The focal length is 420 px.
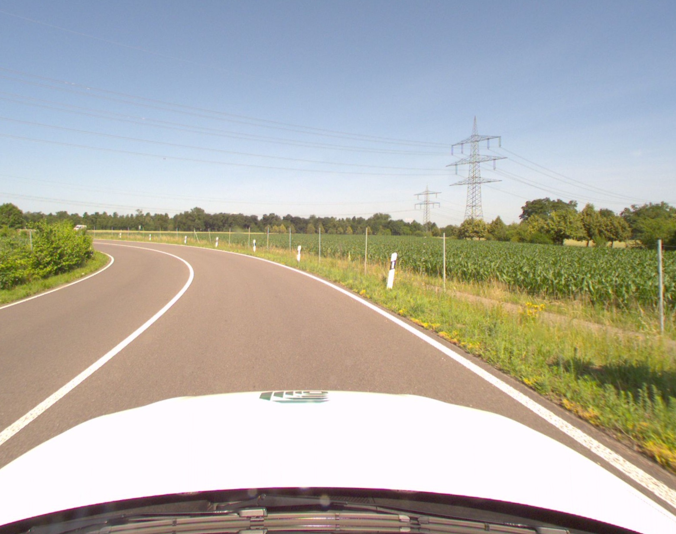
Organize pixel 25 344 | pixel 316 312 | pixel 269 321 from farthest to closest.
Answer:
pixel 316 312, pixel 269 321, pixel 25 344

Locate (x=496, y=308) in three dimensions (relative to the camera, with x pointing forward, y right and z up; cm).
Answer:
(847, 291, -74)

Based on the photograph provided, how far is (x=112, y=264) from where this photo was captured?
930 inches

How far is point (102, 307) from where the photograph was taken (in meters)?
9.13

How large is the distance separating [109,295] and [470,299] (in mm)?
9363

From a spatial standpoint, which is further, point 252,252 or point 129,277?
point 252,252

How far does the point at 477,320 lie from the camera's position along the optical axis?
716cm

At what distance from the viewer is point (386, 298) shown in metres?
9.34

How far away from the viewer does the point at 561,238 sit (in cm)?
7588

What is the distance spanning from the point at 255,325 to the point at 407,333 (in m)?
2.47

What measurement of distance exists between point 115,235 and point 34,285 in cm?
5469

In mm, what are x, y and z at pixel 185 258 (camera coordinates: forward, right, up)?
(26699, -10179, 559)

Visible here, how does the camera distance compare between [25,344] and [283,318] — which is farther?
[283,318]

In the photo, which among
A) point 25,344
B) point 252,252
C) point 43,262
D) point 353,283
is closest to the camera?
point 25,344

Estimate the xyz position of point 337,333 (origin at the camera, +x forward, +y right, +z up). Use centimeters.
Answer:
(651, -6, -98)

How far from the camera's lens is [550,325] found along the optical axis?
6848 mm

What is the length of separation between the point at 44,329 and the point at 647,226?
53198 mm

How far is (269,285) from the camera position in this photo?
1255 centimetres

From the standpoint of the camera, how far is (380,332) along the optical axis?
671 centimetres

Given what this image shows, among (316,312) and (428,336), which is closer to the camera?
(428,336)

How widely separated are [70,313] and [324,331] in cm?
572

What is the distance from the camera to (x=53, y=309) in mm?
9024

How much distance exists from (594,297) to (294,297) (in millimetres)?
9644
